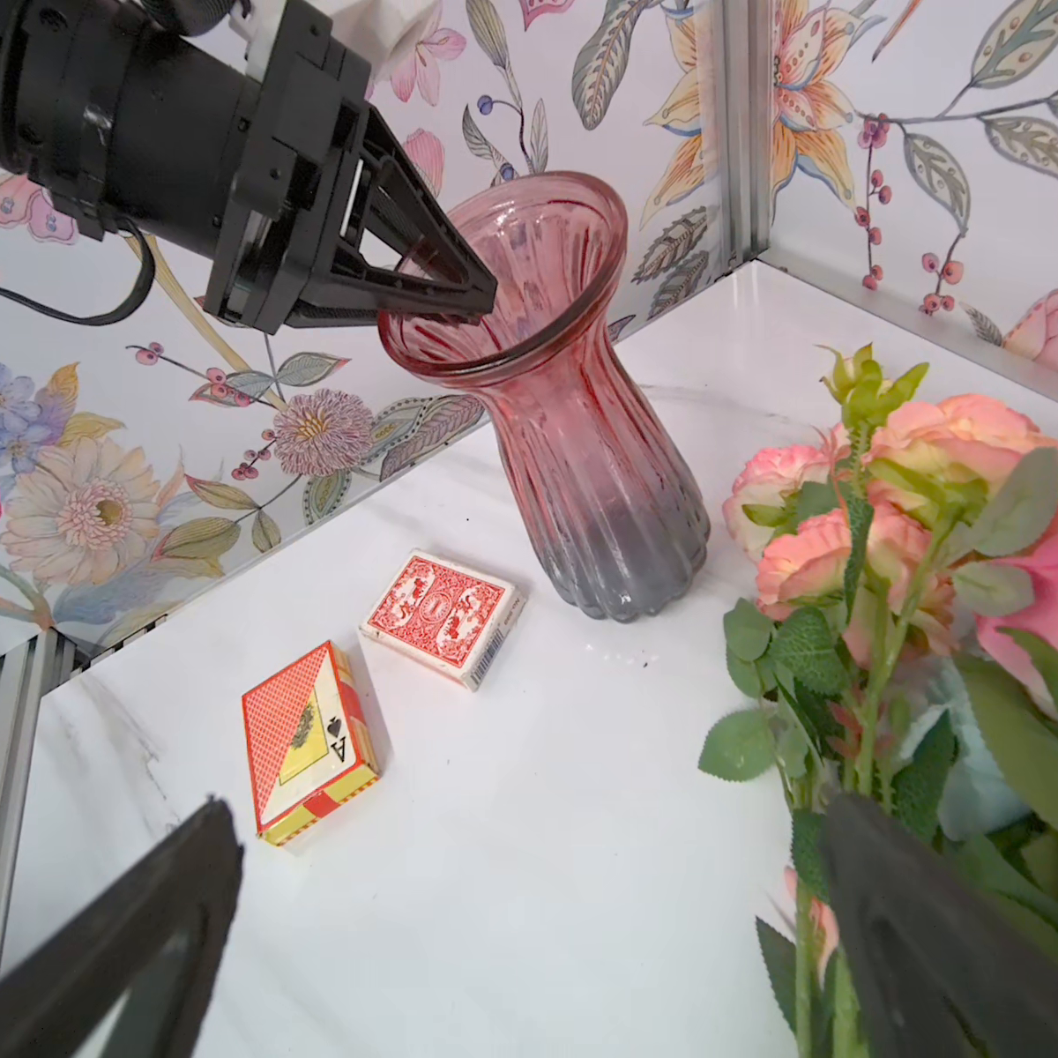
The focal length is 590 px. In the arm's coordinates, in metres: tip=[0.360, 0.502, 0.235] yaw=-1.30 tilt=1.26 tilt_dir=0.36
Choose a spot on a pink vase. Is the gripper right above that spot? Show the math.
Pink vase: pixel (601, 523)
Going straight down, the gripper lands at: (669, 1021)
Error right in the picture ~ 0.004 m
Error up in the picture ~ 0.162 m
Picture right, in the arm's axes = (cos(yaw), sin(yaw)) = (cos(-1.30), sin(-1.30)) = (0.267, -0.964)
Picture up, in the arm's axes = (-sin(yaw), cos(yaw)) = (0.964, 0.267)
Move = error right * picture right + error up * picture up = 0.004 * (0.267, -0.964) + 0.162 * (0.964, 0.267) = (0.157, 0.039) m
New position = tip + move = (0.360, 0.502) + (0.157, 0.039) = (0.517, 0.541) m
Length of the move = sqrt(0.157**2 + 0.039**2) = 0.162 m
Lined up (within 0.02 m)? 0.162 >= 0.02, so no
